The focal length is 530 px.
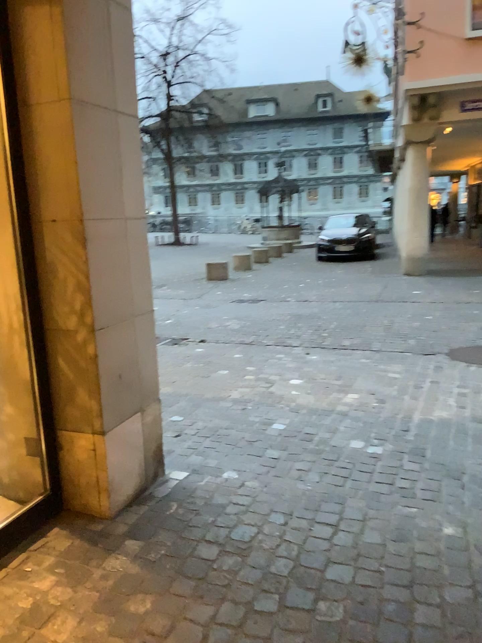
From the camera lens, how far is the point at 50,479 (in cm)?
241

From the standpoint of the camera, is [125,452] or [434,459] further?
[434,459]

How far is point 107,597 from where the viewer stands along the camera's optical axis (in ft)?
6.00

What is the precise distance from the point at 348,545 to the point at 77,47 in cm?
221

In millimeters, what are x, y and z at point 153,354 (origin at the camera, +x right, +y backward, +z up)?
(-435, -2666, -199)

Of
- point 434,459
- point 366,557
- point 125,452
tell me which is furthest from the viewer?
point 434,459

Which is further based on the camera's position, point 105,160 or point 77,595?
point 105,160

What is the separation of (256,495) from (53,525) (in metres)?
0.91

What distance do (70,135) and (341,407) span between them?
100 inches

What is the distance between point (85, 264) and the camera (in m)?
2.16

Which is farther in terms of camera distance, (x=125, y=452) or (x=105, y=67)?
(x=125, y=452)

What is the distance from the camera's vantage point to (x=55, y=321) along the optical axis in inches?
87.7

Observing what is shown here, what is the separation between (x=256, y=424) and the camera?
346 cm

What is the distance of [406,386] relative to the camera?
13.6ft

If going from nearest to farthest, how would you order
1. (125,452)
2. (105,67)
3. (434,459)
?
(105,67), (125,452), (434,459)

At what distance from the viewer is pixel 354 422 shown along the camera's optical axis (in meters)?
3.45

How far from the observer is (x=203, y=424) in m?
3.51

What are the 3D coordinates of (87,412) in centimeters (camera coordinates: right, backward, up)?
(-65, -227, -41)

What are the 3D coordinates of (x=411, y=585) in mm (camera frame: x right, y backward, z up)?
(596, -1847, -939)

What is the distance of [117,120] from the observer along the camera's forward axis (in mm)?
2248

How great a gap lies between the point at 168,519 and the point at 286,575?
0.61 meters

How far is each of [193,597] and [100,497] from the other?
679 millimetres

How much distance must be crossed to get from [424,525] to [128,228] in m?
1.79
